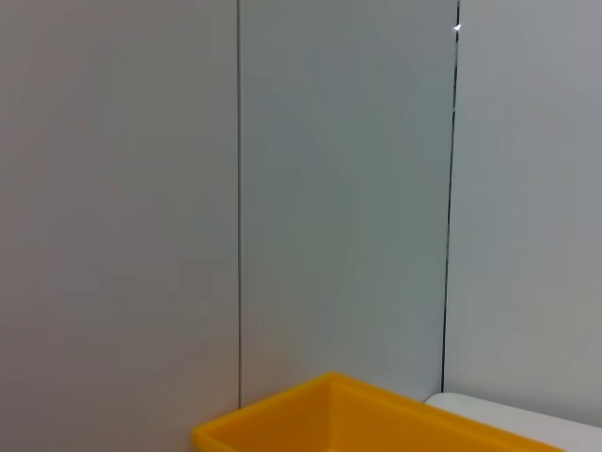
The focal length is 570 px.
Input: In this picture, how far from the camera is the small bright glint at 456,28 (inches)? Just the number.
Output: 26.9
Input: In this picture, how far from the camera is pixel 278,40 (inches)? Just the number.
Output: 16.2
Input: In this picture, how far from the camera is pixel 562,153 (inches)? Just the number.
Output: 25.4
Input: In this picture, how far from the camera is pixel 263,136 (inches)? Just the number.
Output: 16.0
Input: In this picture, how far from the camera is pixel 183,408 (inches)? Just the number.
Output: 14.2
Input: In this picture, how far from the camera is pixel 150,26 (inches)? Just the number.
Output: 12.5
